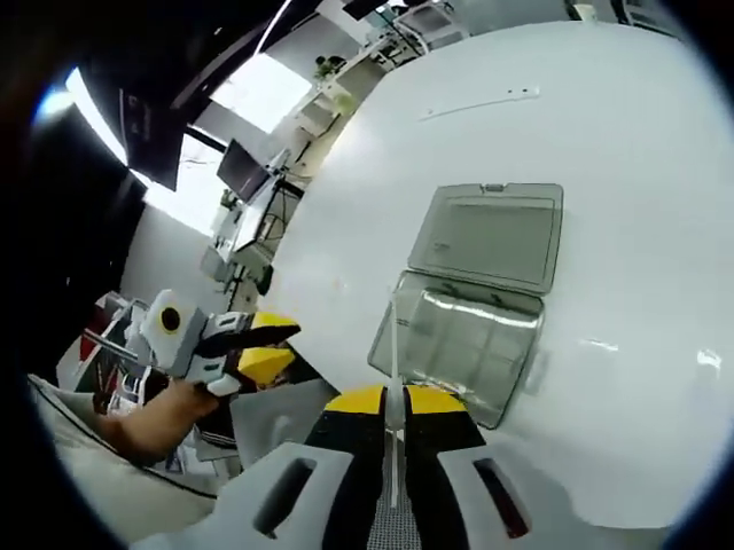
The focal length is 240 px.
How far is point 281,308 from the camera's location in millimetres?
575

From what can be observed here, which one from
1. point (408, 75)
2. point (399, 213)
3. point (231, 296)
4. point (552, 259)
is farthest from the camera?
point (231, 296)

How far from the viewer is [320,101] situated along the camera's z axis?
3.532 metres

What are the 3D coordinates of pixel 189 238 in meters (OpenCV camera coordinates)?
(-3.224, -0.663, 2.950)

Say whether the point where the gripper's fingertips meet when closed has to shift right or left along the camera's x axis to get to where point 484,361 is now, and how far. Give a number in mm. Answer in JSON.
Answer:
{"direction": "right", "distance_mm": 88}

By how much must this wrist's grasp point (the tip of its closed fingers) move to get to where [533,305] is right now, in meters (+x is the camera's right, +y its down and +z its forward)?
(0.113, -0.033, 0.049)

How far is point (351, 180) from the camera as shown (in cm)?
57.4

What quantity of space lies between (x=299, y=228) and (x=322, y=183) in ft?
0.537

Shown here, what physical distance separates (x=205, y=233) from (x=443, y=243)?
421.4 centimetres

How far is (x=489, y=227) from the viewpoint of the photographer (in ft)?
0.848

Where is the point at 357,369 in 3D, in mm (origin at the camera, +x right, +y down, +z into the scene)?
(-43, 132, 334)

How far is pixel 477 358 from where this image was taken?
0.229 m

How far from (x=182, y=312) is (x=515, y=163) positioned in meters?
0.438

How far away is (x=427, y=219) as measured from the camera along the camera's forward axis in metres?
0.295

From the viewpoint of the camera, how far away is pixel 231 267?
3065mm

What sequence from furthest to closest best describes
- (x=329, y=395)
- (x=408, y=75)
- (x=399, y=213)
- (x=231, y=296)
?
(x=231, y=296) → (x=408, y=75) → (x=399, y=213) → (x=329, y=395)

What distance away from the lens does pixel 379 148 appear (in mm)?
550

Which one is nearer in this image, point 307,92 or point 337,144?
point 337,144

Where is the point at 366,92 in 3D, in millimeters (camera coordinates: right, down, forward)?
(-337, -3114, 3128)

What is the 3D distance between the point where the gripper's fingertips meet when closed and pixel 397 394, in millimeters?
20

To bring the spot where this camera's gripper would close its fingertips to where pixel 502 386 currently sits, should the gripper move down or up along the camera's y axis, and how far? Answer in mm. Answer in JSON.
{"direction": "down", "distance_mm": 49}

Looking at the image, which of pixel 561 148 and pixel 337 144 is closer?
pixel 561 148

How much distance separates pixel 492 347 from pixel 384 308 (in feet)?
0.538

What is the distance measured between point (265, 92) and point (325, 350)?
5195 millimetres

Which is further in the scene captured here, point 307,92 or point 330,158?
point 307,92

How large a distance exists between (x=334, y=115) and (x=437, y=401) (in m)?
5.079

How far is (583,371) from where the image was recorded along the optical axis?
0.497ft
